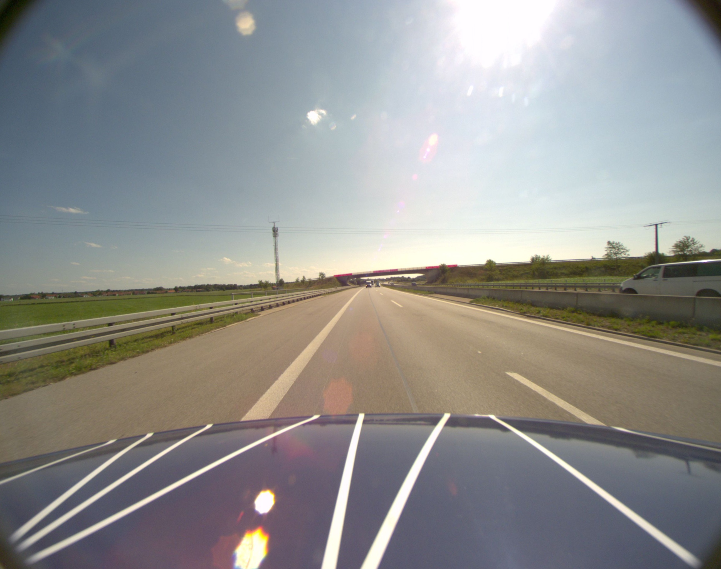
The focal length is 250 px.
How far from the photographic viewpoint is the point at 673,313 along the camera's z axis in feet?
22.5

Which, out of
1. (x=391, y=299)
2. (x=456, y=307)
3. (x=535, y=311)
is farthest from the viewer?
(x=391, y=299)

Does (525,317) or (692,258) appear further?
(692,258)

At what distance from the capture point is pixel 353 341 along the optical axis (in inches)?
289

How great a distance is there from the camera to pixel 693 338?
5959 millimetres

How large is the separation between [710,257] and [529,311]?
12124 centimetres

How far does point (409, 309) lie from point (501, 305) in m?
5.01

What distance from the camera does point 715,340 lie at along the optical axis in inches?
223

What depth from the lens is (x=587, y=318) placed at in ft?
28.5

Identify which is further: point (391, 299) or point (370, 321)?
point (391, 299)

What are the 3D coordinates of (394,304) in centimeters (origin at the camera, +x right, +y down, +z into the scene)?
(242, 126, 1878)

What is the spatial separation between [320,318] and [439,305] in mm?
8712

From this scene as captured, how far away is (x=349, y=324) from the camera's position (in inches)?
406

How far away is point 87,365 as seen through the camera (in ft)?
18.4

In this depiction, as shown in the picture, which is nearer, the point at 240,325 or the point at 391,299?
the point at 240,325

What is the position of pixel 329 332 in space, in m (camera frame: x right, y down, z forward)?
(-1.13, 1.59, 8.82)

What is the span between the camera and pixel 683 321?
6.60m

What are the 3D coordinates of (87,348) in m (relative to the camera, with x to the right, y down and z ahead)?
(-5.78, 1.28, 5.32)

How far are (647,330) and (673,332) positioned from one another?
0.46 m

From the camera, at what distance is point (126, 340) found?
20.3 feet

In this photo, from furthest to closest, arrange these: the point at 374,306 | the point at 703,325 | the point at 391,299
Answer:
the point at 391,299 → the point at 374,306 → the point at 703,325

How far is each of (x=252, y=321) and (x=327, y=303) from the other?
9.81 m

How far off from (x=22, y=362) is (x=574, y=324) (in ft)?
45.4
